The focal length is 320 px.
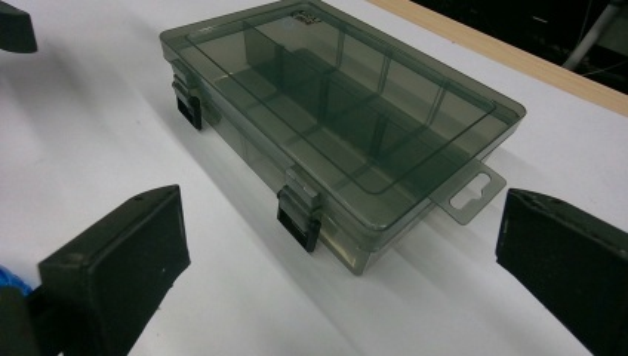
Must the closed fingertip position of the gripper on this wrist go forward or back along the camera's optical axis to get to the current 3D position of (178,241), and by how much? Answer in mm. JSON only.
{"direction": "back", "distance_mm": 30}

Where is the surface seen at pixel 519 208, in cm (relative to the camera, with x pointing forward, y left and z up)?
(8.4, -5.4, -0.8)

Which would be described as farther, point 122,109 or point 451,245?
point 122,109

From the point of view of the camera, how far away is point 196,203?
0.608ft

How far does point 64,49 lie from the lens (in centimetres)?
28.2

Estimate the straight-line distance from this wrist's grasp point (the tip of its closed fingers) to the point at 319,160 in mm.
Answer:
99

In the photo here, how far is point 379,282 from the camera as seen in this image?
0.160m

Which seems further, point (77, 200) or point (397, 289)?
point (77, 200)

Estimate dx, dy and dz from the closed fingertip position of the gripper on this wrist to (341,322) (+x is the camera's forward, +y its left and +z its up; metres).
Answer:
(0.035, -0.004, -0.060)

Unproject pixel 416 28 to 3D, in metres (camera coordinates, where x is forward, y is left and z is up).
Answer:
(0.350, -0.113, 0.162)

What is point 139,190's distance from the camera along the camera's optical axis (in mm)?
189

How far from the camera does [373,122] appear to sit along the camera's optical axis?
0.620 ft

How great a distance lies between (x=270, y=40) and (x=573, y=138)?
23.7 cm

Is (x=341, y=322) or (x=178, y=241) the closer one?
(x=178, y=241)

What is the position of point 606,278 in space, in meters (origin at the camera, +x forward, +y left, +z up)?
(0.064, -0.058, -0.020)

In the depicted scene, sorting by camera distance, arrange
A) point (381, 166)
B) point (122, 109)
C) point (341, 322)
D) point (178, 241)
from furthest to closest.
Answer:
point (122, 109) > point (381, 166) > point (341, 322) > point (178, 241)

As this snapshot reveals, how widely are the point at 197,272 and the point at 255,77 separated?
0.550 ft

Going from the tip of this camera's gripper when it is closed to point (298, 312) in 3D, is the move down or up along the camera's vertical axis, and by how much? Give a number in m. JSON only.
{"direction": "down", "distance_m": 0.056}

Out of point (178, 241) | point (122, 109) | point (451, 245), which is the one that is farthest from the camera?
point (122, 109)

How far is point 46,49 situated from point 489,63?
40.5cm

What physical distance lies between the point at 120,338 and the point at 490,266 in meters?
0.171

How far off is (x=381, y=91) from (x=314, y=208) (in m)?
0.151

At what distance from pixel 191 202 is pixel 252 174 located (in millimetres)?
39

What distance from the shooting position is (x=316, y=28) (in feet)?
0.918

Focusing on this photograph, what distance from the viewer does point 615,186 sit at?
21.1 centimetres

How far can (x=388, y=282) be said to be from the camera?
0.161 m

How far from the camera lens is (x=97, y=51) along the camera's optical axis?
0.283m
